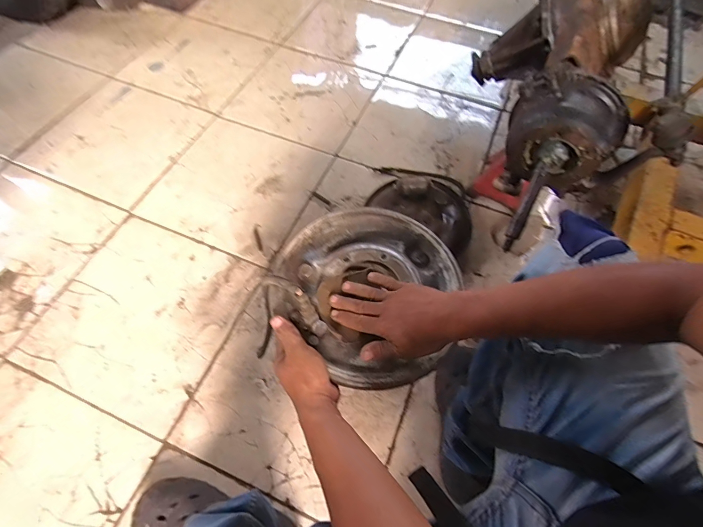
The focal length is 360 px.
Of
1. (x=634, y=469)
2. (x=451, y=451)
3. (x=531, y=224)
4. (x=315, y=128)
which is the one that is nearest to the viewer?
(x=634, y=469)

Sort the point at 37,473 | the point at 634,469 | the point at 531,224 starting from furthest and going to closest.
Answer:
the point at 531,224 → the point at 37,473 → the point at 634,469

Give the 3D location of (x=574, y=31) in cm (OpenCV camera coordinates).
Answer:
(44.6, -46.5, 71.9)

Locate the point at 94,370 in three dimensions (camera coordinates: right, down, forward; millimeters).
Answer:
(-537, 223, 752)

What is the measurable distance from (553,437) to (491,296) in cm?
16.5

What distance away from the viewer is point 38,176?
971mm

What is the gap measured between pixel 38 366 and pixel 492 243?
1.07 m

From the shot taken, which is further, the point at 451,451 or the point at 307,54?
the point at 307,54

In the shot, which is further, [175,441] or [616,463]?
[175,441]

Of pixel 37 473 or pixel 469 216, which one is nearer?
pixel 37 473

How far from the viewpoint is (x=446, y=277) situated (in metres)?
0.53

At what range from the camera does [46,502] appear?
0.65 meters

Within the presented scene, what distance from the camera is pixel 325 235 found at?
0.56 m

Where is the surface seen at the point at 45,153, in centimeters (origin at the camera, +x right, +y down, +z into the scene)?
(-85.3, -30.8, 100.2)

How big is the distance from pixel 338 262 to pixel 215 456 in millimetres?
465

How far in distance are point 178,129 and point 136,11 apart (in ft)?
2.10

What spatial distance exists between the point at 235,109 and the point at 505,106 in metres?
0.86

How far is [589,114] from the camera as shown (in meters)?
0.57

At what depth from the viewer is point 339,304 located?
490mm

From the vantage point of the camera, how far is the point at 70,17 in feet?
4.23

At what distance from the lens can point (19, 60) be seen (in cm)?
118.0

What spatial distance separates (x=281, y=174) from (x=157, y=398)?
24.47 inches

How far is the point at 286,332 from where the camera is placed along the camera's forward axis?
452 millimetres
